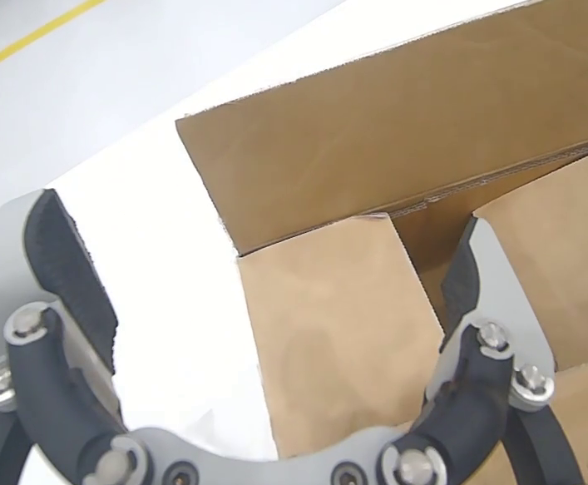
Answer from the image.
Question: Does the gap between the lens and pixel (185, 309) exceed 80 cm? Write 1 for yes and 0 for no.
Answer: 0

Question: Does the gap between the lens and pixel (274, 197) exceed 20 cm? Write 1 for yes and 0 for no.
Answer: 1

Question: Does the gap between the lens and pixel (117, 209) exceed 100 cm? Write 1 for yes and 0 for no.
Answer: 0

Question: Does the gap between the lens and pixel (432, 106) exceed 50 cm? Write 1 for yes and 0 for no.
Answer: 0

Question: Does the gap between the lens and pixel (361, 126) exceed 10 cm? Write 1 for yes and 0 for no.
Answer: 1

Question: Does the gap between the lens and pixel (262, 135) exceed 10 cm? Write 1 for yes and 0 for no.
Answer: 1

